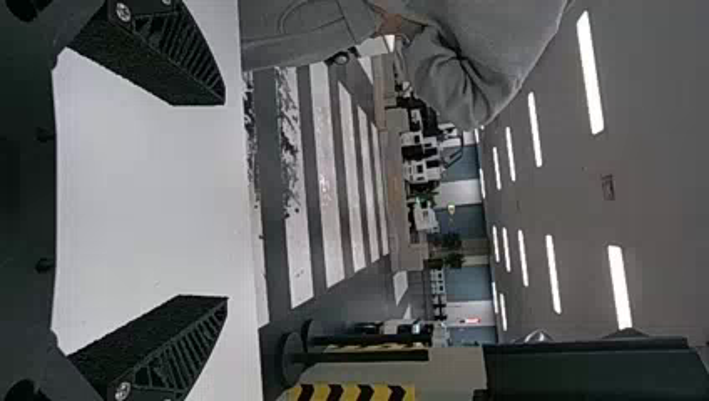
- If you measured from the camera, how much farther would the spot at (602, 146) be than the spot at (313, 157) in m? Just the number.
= 0.50
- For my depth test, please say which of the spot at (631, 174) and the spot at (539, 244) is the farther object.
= spot at (539, 244)
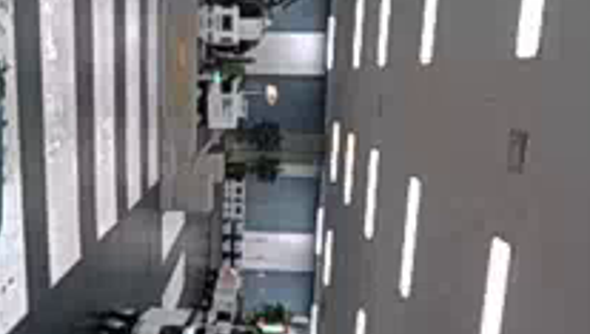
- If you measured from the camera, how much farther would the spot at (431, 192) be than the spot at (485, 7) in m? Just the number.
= 1.06
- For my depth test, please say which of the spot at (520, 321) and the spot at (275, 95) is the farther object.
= spot at (275, 95)
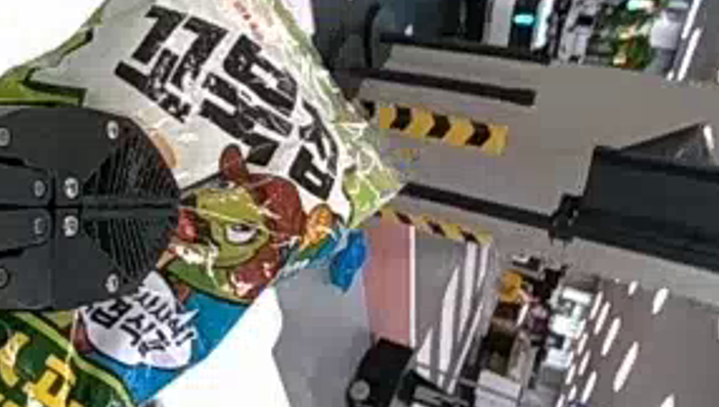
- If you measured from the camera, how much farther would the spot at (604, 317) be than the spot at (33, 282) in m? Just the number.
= 10.69
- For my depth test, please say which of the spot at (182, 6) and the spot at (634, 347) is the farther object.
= spot at (634, 347)
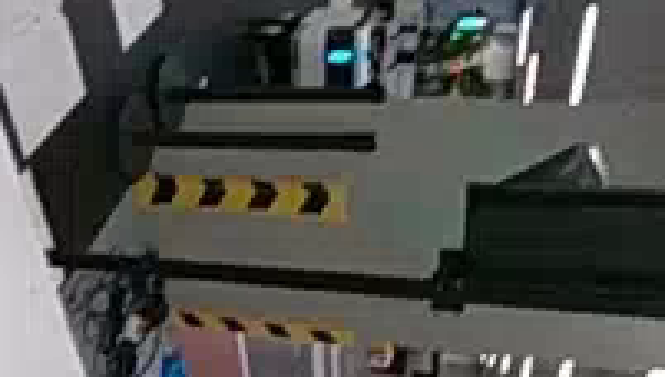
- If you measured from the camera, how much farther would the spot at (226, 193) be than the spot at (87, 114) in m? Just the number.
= 0.34
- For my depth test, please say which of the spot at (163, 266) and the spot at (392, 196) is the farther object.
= spot at (392, 196)
